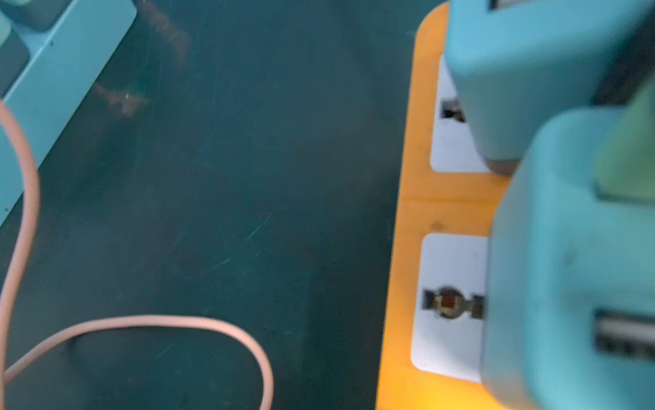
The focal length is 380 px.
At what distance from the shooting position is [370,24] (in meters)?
0.190

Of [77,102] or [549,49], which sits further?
[77,102]

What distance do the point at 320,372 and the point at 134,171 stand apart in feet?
0.370

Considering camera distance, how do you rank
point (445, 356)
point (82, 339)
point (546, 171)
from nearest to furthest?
point (546, 171)
point (445, 356)
point (82, 339)

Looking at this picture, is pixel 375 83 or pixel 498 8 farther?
pixel 375 83

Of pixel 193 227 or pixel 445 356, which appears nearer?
pixel 445 356

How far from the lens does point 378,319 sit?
143 mm

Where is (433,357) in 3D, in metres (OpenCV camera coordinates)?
(0.025, 0.035, 0.094)

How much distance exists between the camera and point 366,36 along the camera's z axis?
188 millimetres

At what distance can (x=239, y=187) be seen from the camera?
160 mm

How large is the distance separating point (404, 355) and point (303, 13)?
16.0 cm

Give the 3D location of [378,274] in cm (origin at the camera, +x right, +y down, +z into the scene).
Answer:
(1.9, 2.6, 14.9)

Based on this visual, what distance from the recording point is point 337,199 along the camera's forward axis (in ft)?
0.522

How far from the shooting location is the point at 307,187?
16.1 cm

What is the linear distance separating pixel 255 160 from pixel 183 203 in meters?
0.036

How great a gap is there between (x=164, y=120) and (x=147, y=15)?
2.35 inches

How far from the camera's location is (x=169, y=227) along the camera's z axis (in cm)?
15.2

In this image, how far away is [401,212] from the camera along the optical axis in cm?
10.5

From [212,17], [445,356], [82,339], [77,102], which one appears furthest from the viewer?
[212,17]

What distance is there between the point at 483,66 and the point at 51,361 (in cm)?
16.9

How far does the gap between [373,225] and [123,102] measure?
0.128 metres

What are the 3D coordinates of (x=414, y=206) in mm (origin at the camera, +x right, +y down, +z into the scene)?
(23, 1, 104)

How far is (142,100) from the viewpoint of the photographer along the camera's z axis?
17.2 cm
